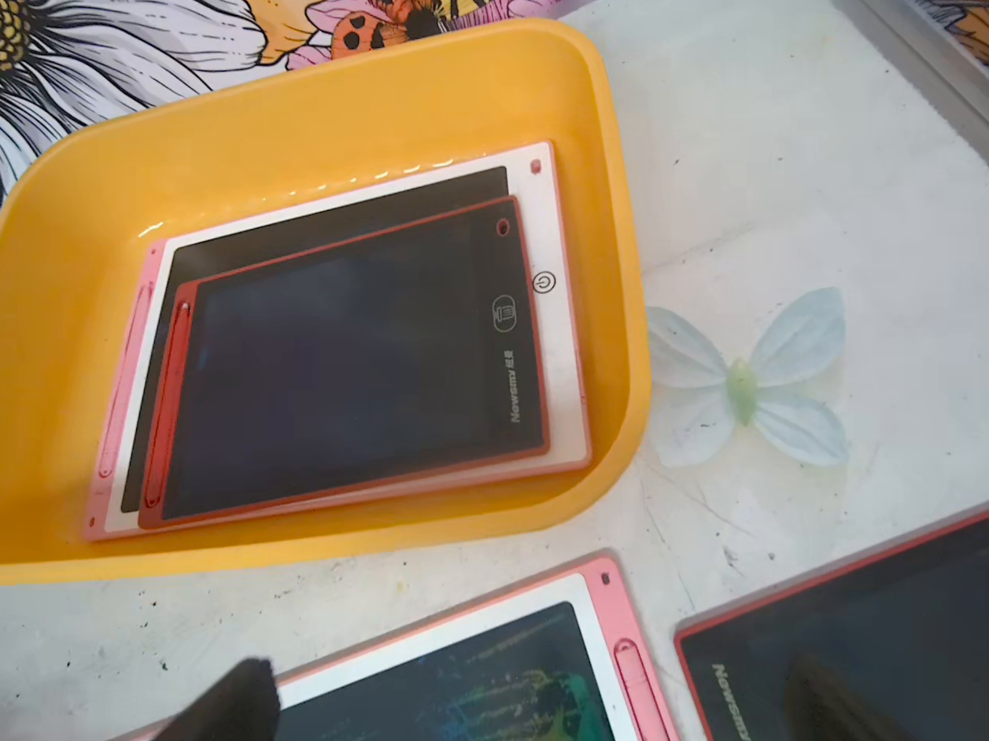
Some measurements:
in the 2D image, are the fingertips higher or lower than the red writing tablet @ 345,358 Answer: lower
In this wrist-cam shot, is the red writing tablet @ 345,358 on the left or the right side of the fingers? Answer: left
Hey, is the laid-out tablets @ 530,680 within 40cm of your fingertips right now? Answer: yes
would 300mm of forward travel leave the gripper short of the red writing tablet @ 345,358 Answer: no
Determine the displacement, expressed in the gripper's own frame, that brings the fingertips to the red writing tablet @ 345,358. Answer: 10.7cm left; 3.6cm down; 20.8cm forward
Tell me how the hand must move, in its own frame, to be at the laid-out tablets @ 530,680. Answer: 0.2cm left; 12.7cm down; 9.1cm forward
